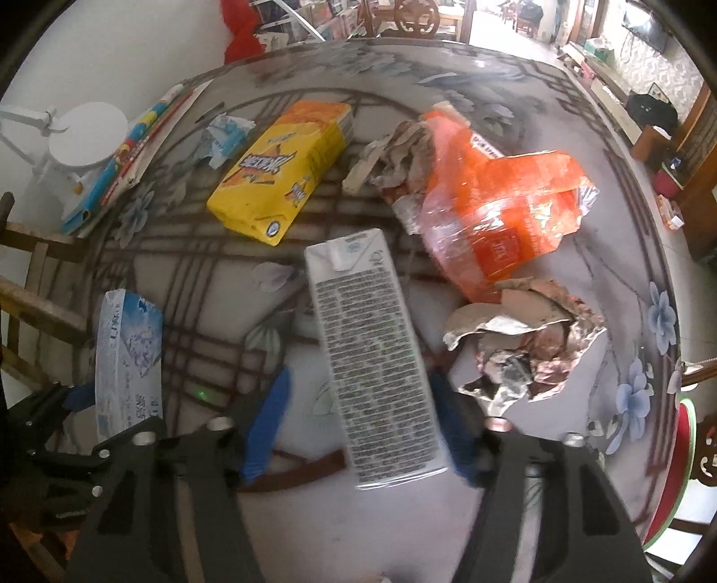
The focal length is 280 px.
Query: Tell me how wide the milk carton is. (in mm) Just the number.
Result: 37
